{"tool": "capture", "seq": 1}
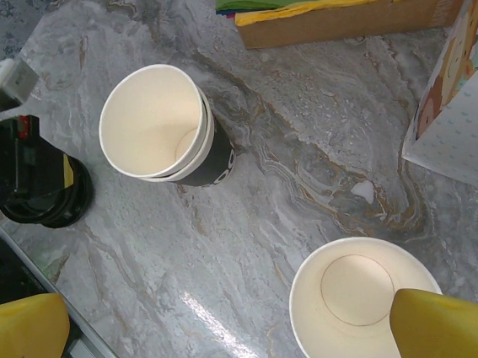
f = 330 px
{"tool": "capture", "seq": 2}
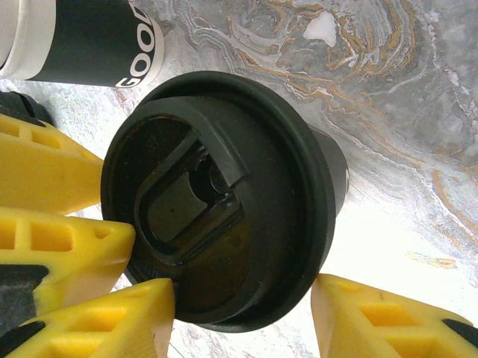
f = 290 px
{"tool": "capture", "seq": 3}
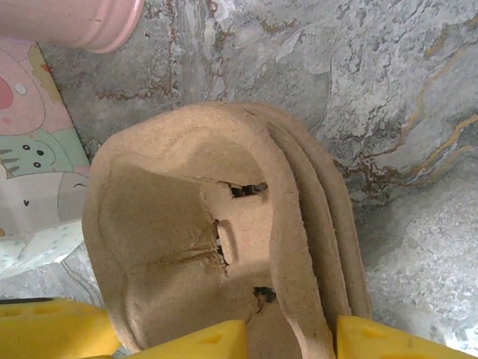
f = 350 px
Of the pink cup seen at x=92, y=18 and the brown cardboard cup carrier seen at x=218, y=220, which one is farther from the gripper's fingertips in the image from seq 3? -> pink cup
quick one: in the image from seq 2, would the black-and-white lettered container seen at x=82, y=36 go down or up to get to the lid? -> down
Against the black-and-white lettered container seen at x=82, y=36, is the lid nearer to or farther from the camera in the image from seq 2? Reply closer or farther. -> closer
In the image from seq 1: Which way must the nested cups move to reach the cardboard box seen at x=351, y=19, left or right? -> right
